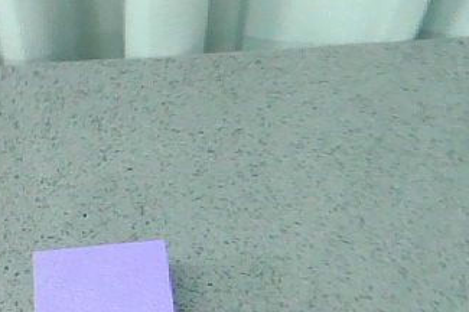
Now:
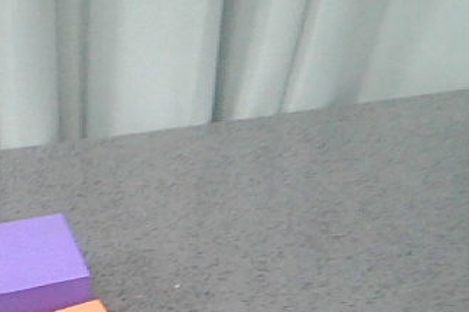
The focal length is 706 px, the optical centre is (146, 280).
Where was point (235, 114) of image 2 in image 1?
[456, 29]
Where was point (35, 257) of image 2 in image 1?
out of view
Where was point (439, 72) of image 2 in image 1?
out of view
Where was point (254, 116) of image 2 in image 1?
out of view
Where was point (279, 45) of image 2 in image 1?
out of view
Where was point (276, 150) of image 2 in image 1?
out of view
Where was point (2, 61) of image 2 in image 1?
out of view
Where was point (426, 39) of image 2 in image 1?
out of view
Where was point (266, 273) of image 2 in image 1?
out of view
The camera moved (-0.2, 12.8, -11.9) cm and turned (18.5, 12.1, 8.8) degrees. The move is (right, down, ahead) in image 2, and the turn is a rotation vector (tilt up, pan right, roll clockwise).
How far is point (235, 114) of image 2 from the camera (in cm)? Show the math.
In image 1: (456, 29)
Lens distortion: small
Without the rotation = (456, 29) rotated by (-18.5, -12.1, -8.8) degrees = (257, 246)
Disparity in y = 246 - 114 = 132 px
Pixels from centre = 246 - 280 = -34 px
Depth = (focal length · move down - pixels from centre · move ahead) / disparity = (706 · 12.8 - (-34) · (-11.9)) / 132 = (9036.8 - 404.6) / 132 = 8632.2 / 132 = 65.4 cm
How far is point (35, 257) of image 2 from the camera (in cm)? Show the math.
In image 1: out of view, so can't triangulate
Depth by eye ≈ 39.1 cm
